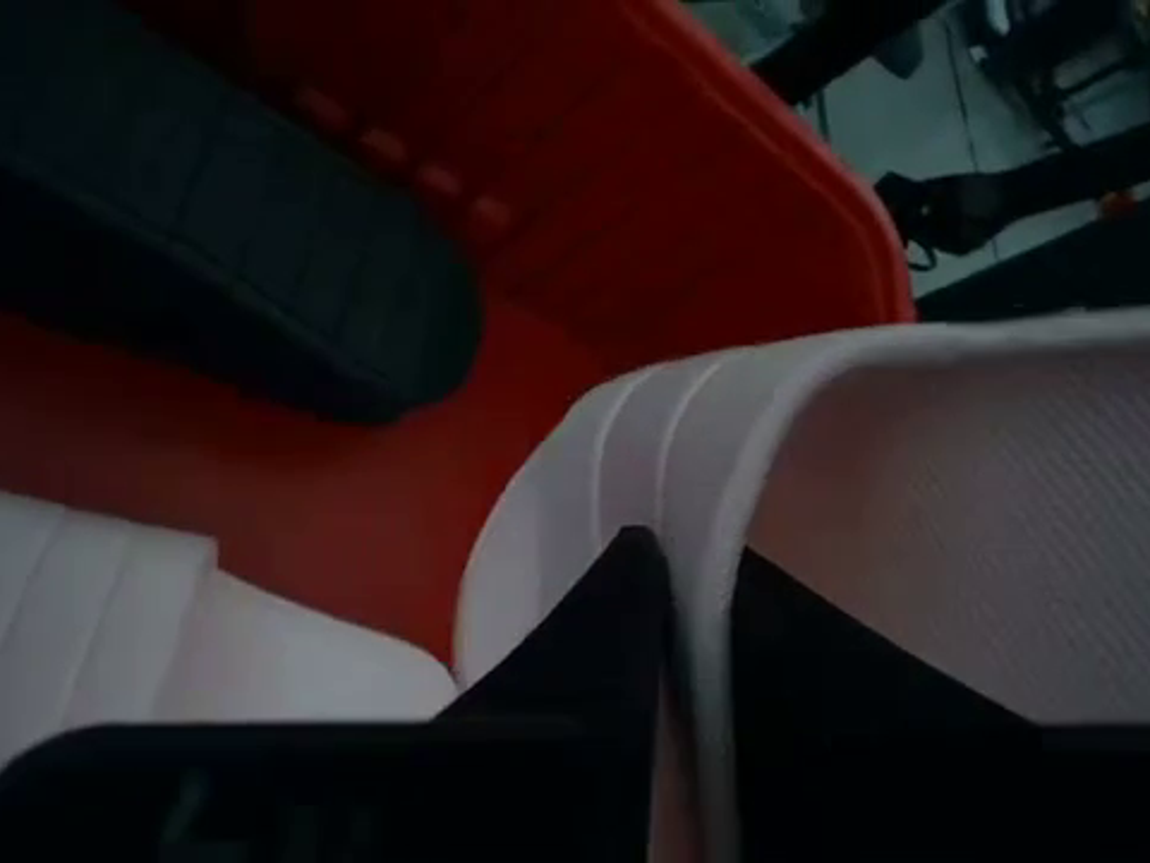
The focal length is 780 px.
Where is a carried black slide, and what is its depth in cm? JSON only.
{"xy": [77, 178], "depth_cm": 25.7}
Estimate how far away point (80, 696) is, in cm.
22.8
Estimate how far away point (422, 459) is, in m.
0.407
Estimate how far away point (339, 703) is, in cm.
28.6
